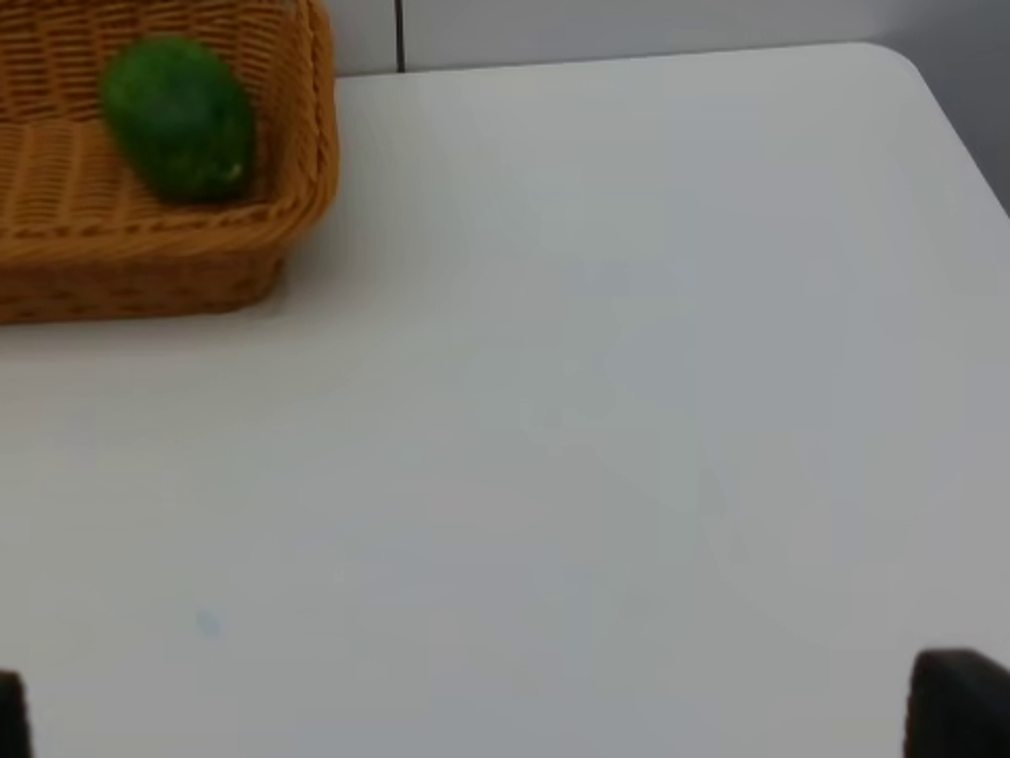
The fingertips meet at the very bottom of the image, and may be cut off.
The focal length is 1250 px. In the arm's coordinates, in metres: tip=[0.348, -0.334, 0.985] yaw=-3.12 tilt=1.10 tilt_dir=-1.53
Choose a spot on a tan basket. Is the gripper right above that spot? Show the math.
Tan basket: at (36, 280)
Where the gripper would land: below the picture
Gap right in the picture ≈ -0.170 m
Gap up in the picture ≈ 0.321 m
Picture right, in the arm's axes = (cos(yaw), sin(yaw)) = (cos(-3.12), sin(-3.12)) = (-1.000, -0.022)
Picture up, in the arm's axes = (-sin(yaw), cos(yaw)) = (0.022, -1.000)
Move = gap right × picture right + gap up × picture up = -0.170 × (-1.000, -0.022) + 0.321 × (0.022, -1.000) = (0.177, -0.317) m
Target = tip + move = (0.348, -0.334) + (0.177, -0.317) = (0.525, -0.651) m
Distance to move = √(0.177² + (-0.317)²) = 0.363 m
Lined up (within 0.02 m)? 0.363 ≥ 0.02, so no
